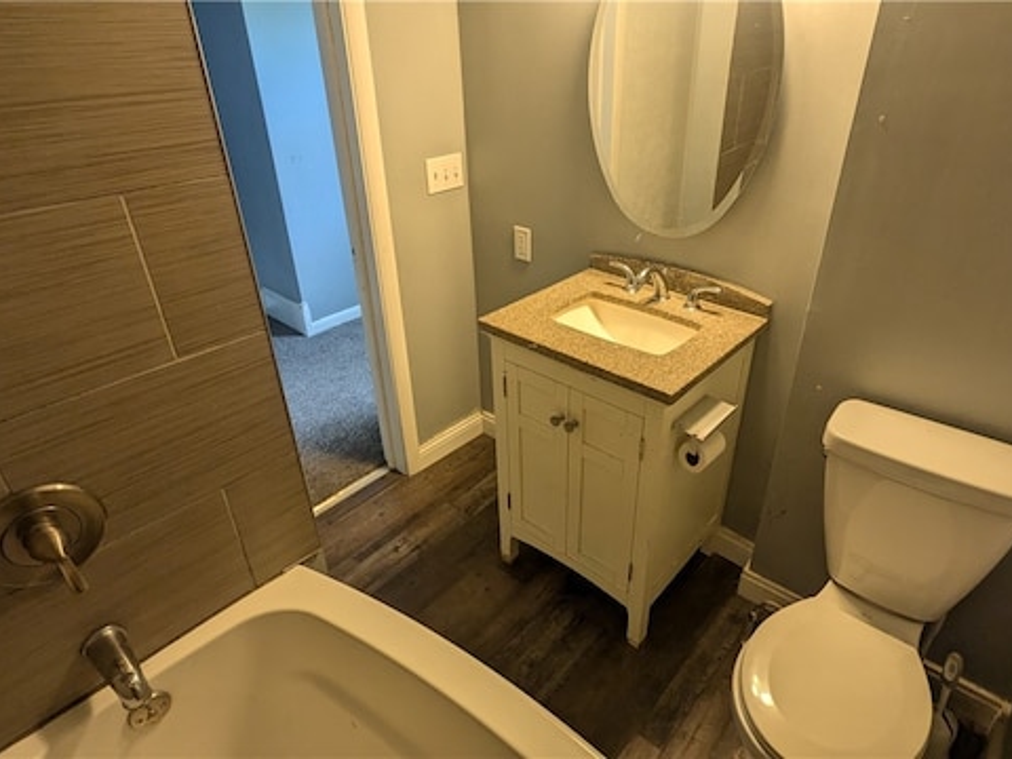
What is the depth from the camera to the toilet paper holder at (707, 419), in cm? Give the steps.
Edge pixels: (686, 437), (724, 400)
Actual span across the view ≈ 12.1 cm
Apparent span = √((724 − 686)² + (437 − 400)²) = 53 px
Focal length ≈ 600 px
Distance = focal length × actual span / apparent span = 600 × 12.1 / 53 = 137.0 cm
